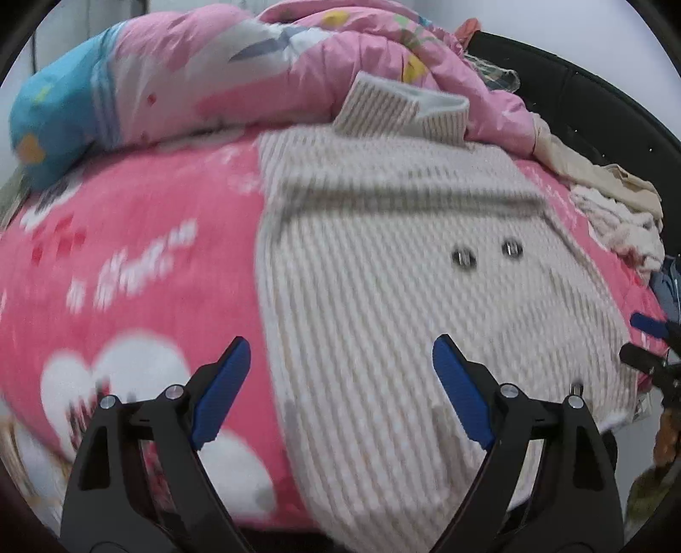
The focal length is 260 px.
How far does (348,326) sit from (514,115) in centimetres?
68.8

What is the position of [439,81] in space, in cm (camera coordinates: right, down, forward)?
(19.9, -39.3, 40.5)

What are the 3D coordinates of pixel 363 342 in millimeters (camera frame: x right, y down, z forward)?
(15, 51, 186)

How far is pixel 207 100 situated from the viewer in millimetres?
332

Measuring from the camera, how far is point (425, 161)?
313 mm

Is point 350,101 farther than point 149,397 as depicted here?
Yes

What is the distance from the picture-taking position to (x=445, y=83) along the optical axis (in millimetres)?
403

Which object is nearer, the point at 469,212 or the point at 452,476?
the point at 452,476

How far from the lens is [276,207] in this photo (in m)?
0.247

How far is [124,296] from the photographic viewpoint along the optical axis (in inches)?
7.29

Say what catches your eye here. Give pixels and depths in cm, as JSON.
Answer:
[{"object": "puffy quilt", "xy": [192, 72], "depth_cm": 28.1}, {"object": "striped cardigan", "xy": [383, 264], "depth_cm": 23.3}, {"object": "pink blanket", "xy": [128, 255], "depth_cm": 21.5}]

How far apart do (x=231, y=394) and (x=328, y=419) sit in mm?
85

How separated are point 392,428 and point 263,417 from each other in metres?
0.086

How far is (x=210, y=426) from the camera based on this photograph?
0.064 metres

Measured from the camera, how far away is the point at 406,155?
31.9 centimetres

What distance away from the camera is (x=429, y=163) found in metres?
0.307

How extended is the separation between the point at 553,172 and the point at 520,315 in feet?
1.896

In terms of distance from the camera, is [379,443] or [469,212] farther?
[469,212]
